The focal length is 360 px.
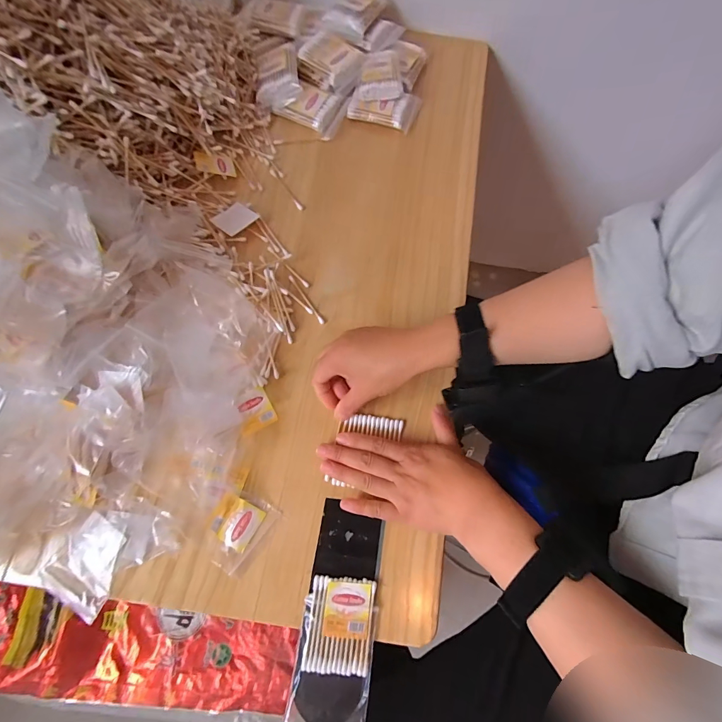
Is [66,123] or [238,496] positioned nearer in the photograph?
[238,496]

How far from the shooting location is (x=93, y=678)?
72.3 cm

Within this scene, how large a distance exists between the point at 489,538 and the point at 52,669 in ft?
3.164

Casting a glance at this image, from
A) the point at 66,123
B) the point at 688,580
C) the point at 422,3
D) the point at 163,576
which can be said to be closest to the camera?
the point at 688,580

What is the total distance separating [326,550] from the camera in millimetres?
327

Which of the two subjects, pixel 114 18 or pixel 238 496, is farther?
pixel 114 18

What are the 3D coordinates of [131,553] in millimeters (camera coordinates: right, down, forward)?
(-205, 174, 328)

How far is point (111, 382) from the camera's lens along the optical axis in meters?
0.354

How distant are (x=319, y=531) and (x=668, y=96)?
75.5 centimetres

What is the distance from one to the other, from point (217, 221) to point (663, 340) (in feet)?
1.474

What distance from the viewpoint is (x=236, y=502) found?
34.0 centimetres

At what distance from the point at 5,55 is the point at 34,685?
3.345 feet

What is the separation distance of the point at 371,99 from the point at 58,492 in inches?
22.15

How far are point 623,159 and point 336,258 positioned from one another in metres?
0.595

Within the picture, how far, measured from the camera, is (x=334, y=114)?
19.64 inches

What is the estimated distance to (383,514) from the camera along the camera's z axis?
12.64 inches

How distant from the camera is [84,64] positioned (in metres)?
0.400

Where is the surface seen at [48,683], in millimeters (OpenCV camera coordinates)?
(-608, 632, 711)

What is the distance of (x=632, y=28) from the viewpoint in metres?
0.440

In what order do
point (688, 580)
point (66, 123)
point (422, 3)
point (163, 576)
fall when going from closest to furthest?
point (688, 580)
point (163, 576)
point (66, 123)
point (422, 3)

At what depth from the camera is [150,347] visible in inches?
13.90

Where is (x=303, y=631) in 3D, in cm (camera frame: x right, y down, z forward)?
(-4.9, 23.7, 30.5)

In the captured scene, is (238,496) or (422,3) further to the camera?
(422,3)
